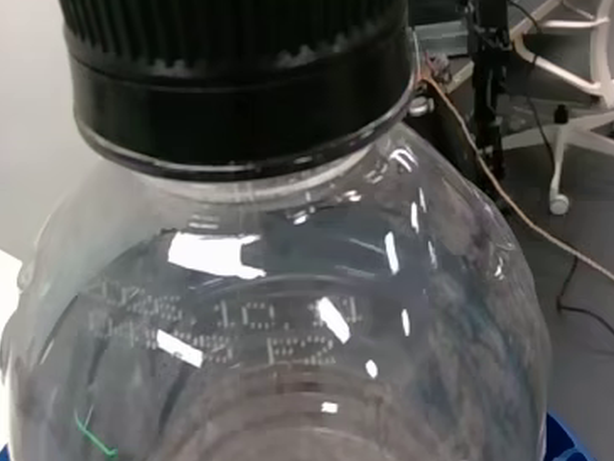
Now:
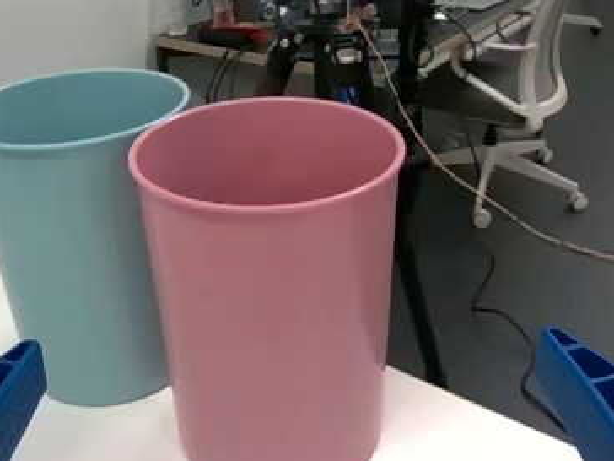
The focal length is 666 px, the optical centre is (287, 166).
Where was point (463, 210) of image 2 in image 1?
[537, 195]
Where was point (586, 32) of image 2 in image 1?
out of view
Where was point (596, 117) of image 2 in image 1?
out of view
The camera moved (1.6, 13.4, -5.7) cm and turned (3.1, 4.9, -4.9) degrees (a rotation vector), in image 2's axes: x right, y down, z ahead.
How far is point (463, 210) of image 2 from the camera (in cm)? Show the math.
Same point in image 1: (537, 195)
Lens distortion: small
With the camera's turn undone = (537, 195) rotated by (-3.1, -4.9, 4.9) degrees = (470, 248)
Shift in y = 248 − 210 = 38 px
Pixels from centre = 248 − 166 = 82 px
Depth = (focal length × move down − pixels from centre × move ahead) ÷ shift = (666 × 13.4 − 82 × (-5.7)) ÷ 38 = (8924.4 − (-467.4)) ÷ 38 = 9391.8 ÷ 38 = 247.2 cm
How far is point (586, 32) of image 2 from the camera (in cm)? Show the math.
Same point in image 1: out of view, so can't triangulate
Depth by eye ≈ 470.3 cm
